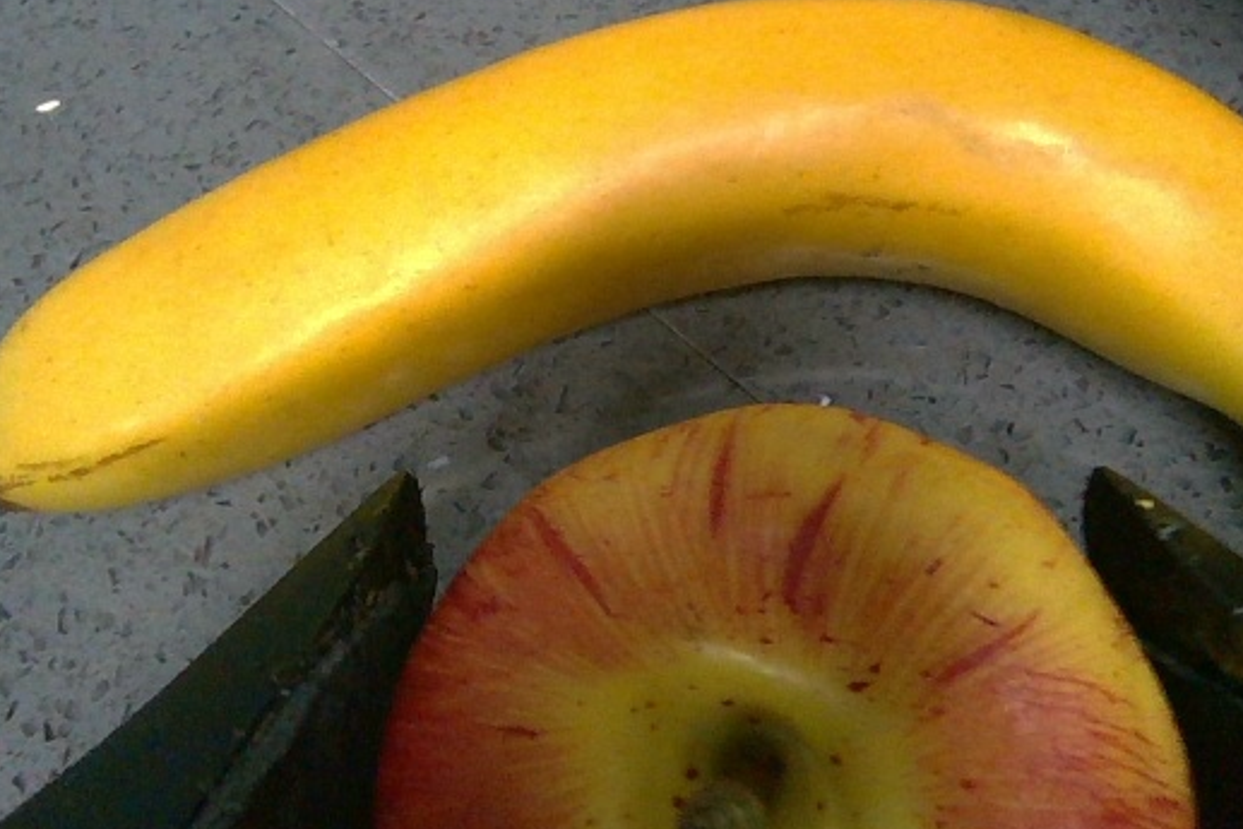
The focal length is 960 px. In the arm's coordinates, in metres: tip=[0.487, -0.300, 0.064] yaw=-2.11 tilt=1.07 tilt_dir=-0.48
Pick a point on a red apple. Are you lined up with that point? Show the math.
Red apple: at (789, 623)
Where the gripper would land, going straight down: (732, 485)
Gap right in the image ≈ 0.003 m
Gap up in the image ≈ -0.019 m
Image right, in the arm's axes = (cos(yaw), sin(yaw)) = (cos(-2.11), sin(-2.11)) = (-0.513, -0.858)
Image up, in the arm's axes = (-sin(yaw), cos(yaw)) = (0.858, -0.513)
Move = gap right × image right + gap up × image up = 0.003 × (-0.513, -0.858) + (-0.019) × (0.858, -0.513) = (-0.018, 0.007) m
New position = tip + move = (0.487, -0.300) + (-0.018, 0.007) = (0.469, -0.293) m
Length of the move = √((-0.018)² + 0.007²) = 0.019 m
Lined up (within 0.02 m)? 0.019 < 0.02, so yes
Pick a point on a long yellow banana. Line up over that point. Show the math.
Long yellow banana: at (977, 150)
Where the gripper would land, going straight down: (732, 485)
Gap right in the image ≈ 0.032 m
Gap up in the image ≈ 0.042 m
Image right, in the arm's axes = (cos(yaw), sin(yaw)) = (cos(-2.11), sin(-2.11)) = (-0.513, -0.858)
Image up, in the arm's axes = (-sin(yaw), cos(yaw)) = (0.858, -0.513)
Move = gap right × image right + gap up × image up = 0.032 × (-0.513, -0.858) + 0.042 × (0.858, -0.513) = (0.020, -0.049) m
New position = tip + move = (0.487, -0.300) + (0.020, -0.049) = (0.507, -0.349) m
Length of the move = √(0.020² + (-0.049)²) = 0.053 m
Lined up to begin with (within 0.02 m)? 0.053 ≥ 0.02, so no
